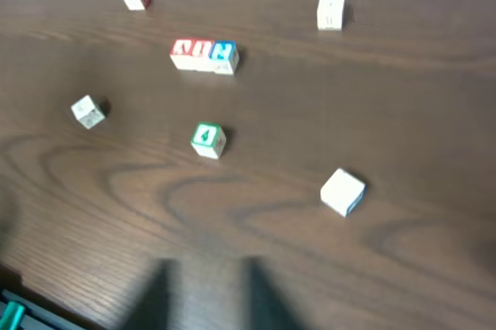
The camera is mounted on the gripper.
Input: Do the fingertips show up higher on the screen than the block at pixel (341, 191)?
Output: No.
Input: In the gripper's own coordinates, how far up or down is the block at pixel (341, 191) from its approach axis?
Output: Move 4 inches down.
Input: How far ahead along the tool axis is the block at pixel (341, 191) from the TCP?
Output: Something like 9 inches.
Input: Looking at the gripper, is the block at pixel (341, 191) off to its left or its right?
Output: Easy: right.
